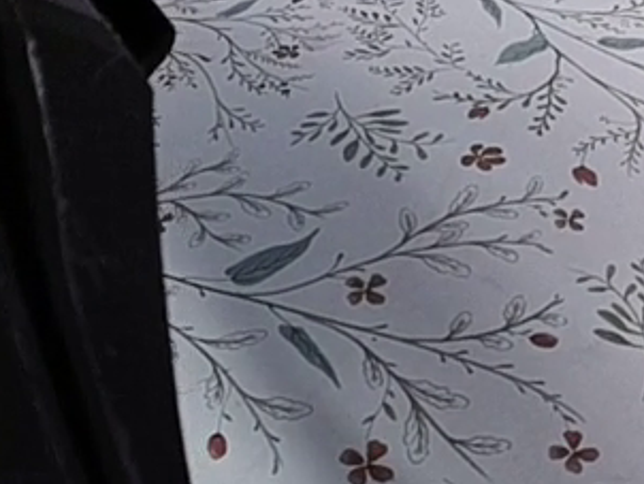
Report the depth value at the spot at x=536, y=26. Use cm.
About 34.8 cm.

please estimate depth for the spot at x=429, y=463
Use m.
About 0.180 m.

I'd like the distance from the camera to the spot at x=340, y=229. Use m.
About 0.251 m.

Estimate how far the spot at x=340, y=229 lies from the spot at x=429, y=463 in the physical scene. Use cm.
About 9.6 cm.

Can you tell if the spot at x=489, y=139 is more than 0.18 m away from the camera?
Yes.

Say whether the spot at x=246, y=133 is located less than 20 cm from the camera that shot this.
No.

